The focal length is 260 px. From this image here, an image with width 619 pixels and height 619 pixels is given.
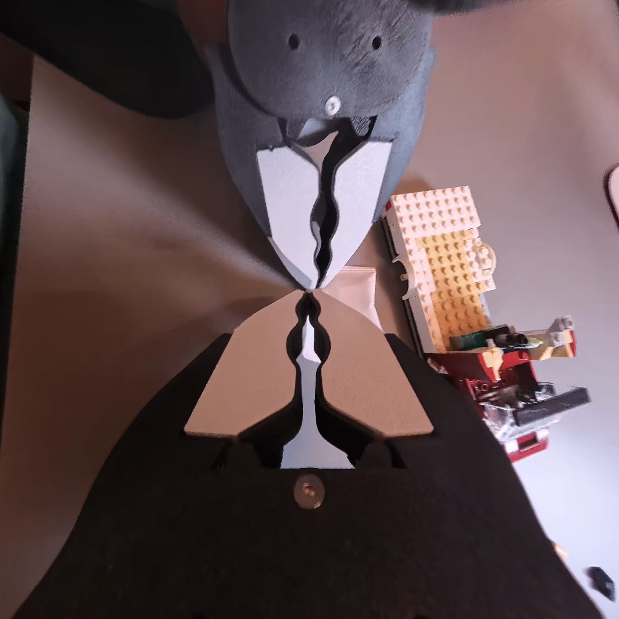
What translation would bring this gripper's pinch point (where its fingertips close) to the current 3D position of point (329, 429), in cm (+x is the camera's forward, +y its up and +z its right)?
(-7.2, -4.2, 0.6)

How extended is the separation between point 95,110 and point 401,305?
25.3 cm

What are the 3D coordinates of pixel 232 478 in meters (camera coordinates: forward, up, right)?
(0.051, -0.033, -0.015)

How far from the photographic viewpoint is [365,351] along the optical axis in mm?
89

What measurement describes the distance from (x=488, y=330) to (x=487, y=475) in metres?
0.13

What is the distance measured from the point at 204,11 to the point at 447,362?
0.667 feet

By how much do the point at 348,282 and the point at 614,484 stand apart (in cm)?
26.6

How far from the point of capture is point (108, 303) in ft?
0.53

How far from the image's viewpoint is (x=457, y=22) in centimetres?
24.8

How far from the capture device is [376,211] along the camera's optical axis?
14.2 cm

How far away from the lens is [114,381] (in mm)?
156

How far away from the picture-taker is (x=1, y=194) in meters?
0.15

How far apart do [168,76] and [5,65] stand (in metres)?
0.11

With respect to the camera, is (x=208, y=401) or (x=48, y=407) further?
(x=48, y=407)

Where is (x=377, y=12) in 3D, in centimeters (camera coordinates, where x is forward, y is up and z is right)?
(8.7, 10.0, 2.3)

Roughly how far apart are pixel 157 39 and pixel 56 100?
0.08 metres

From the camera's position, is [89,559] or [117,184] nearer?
[89,559]

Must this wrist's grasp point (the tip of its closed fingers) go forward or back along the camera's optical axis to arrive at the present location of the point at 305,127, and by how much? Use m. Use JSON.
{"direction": "back", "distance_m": 0.018}

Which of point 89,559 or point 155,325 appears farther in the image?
point 155,325

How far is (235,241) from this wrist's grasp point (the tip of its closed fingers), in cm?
7.4

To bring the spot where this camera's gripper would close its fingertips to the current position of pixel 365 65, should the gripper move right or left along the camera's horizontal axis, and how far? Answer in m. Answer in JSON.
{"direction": "right", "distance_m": 0.021}

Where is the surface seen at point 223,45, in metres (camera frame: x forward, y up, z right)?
(0.087, 0.088, -0.029)

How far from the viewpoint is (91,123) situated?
0.17m

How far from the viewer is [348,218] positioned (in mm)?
141

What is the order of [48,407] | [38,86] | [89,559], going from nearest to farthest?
1. [89,559]
2. [48,407]
3. [38,86]

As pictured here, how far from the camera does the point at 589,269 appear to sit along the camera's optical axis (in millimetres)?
234

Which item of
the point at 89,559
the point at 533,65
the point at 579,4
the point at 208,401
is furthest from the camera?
the point at 579,4
